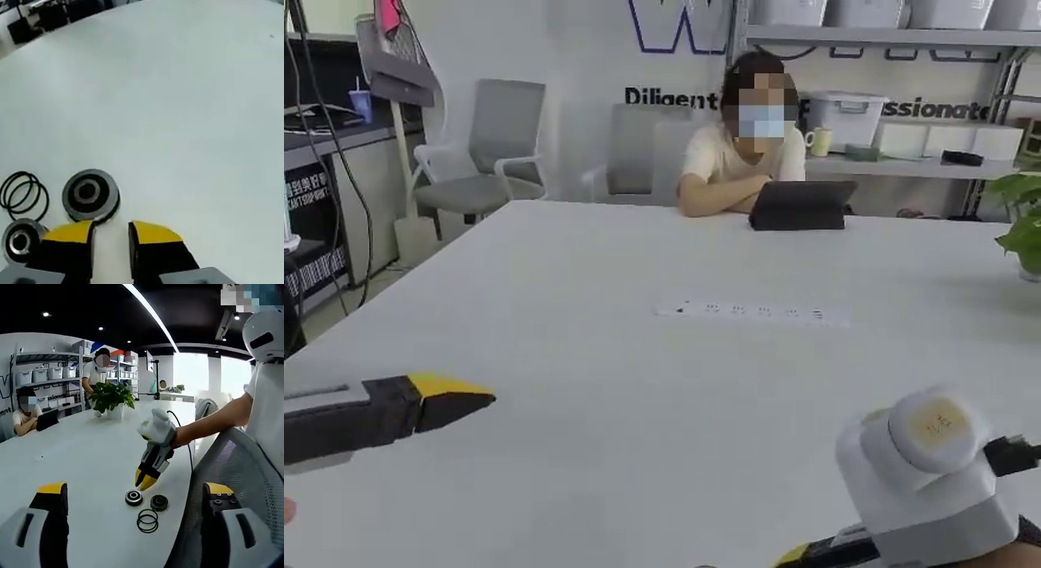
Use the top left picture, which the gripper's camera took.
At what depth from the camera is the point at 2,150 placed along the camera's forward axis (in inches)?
7.71

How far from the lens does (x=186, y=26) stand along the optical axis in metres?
0.375

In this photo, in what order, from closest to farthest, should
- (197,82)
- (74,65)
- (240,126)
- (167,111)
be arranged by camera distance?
(240,126), (167,111), (197,82), (74,65)

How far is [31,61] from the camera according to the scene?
0.360 m

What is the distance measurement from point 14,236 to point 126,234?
0.083 metres

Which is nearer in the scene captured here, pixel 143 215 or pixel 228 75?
pixel 143 215

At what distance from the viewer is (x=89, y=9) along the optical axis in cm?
210.5

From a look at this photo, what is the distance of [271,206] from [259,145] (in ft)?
0.203

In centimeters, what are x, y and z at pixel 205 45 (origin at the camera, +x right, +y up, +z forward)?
(11.5, 16.0, 30.3)

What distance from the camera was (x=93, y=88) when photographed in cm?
25.3

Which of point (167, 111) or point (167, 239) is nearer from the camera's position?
point (167, 239)

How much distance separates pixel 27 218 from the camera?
12.5cm

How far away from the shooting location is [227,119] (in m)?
0.194

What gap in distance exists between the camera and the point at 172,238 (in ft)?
0.297

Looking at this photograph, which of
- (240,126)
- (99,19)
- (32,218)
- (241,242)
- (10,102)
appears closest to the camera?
(241,242)

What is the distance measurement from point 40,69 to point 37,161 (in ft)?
0.731

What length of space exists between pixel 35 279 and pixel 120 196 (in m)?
0.105

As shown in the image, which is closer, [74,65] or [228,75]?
[228,75]

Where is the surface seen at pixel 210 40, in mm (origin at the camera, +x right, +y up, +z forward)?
(132, 181, 318)

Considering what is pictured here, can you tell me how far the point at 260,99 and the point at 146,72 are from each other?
0.157m

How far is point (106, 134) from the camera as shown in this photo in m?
0.198

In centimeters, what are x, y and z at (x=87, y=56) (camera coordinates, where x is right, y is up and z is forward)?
(-9.4, 15.2, 32.2)

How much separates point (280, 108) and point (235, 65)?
0.101 metres
